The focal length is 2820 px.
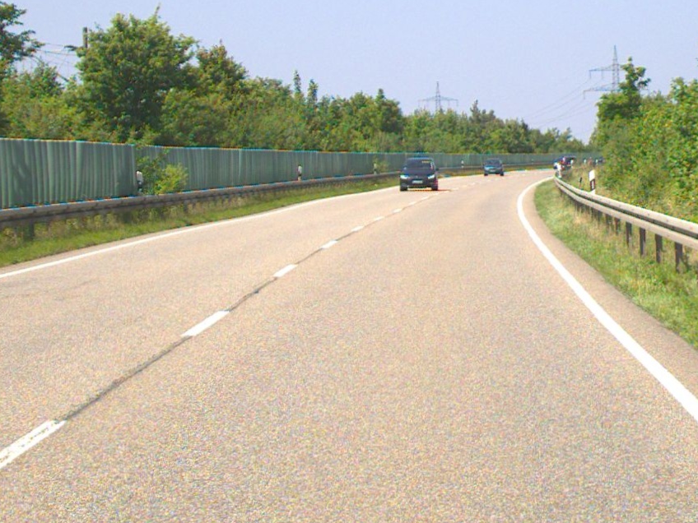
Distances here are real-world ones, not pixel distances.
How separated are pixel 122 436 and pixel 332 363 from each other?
559 centimetres

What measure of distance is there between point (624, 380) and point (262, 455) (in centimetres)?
537

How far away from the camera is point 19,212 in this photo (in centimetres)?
4570

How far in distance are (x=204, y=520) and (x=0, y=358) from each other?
33.5 ft

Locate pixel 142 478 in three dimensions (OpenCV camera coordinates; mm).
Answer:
(-990, 1033, 13617)

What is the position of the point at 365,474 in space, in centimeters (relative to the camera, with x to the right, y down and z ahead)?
(8, 104, 1380)

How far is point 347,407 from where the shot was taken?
17.5 metres

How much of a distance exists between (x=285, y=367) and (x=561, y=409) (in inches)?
150

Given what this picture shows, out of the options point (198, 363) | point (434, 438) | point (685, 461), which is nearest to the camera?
point (685, 461)

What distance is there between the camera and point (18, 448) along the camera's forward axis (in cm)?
1504

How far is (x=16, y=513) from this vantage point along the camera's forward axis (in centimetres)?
1221

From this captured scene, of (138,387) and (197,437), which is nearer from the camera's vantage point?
(197,437)

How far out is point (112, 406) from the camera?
688 inches

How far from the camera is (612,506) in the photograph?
41.4ft

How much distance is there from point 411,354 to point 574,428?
5.82 metres

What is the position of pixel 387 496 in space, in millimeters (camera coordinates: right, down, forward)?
(175, 1065, 12922)

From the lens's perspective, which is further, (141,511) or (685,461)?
(685,461)

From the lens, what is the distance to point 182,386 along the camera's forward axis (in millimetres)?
19053

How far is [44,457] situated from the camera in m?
14.6

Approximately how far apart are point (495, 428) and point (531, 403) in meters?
1.60

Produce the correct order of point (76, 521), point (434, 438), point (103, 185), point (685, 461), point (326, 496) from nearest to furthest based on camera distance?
1. point (76, 521)
2. point (326, 496)
3. point (685, 461)
4. point (434, 438)
5. point (103, 185)

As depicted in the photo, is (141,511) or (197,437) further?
(197,437)

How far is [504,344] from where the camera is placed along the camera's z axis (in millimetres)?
23098
